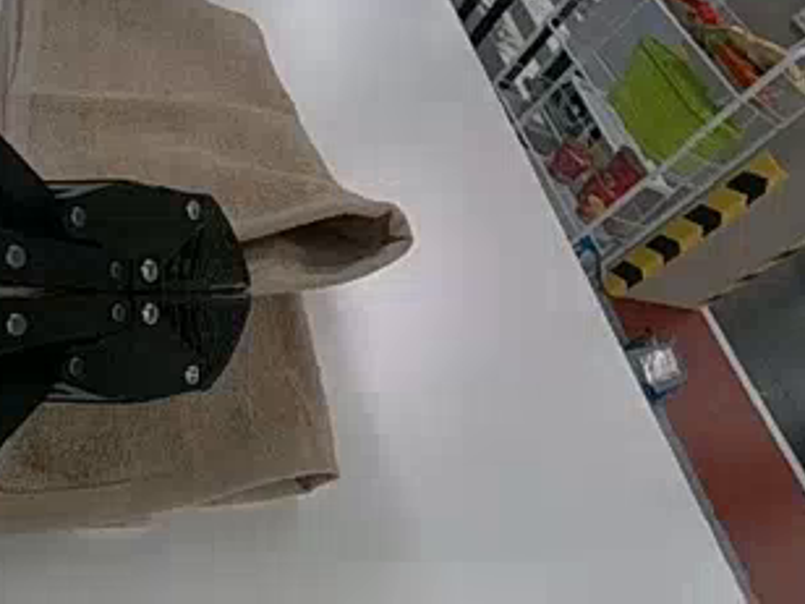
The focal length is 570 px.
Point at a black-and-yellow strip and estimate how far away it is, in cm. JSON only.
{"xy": [759, 179], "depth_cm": 198.1}
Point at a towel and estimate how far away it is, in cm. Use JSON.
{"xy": [139, 98], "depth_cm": 36.3}
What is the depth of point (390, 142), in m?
0.55
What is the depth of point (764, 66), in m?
1.37
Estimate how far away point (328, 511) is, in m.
0.30
